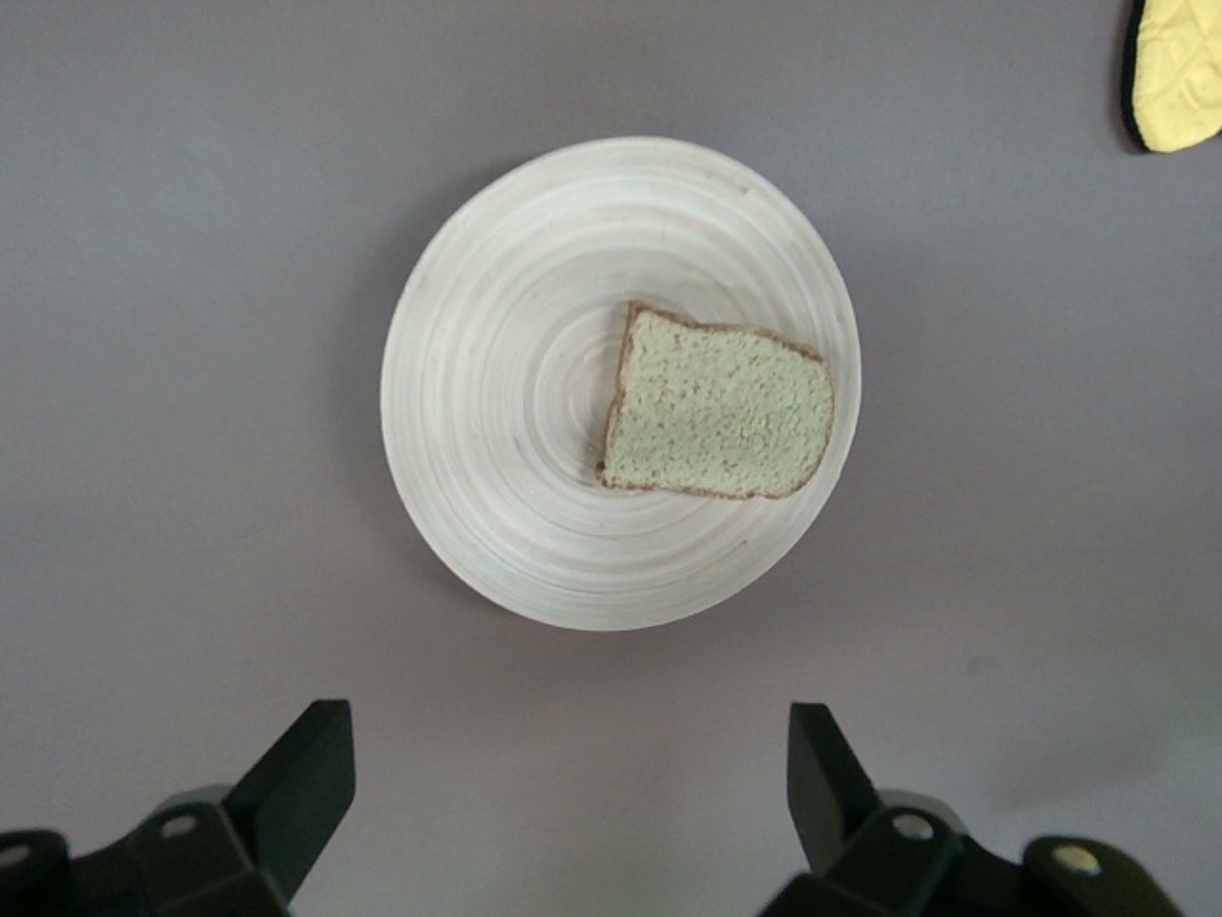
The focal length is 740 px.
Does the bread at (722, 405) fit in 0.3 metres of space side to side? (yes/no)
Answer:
Yes.
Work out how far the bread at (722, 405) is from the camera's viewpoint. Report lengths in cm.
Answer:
Around 47 centimetres.
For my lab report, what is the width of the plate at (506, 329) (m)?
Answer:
About 0.30 metres, judging by the image.
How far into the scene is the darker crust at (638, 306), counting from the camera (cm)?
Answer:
The darker crust at (638, 306) sits about 45 centimetres away.
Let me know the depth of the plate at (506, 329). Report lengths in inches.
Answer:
Its depth is about 17 inches.
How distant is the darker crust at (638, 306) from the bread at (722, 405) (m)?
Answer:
They're about 0.08 metres apart.
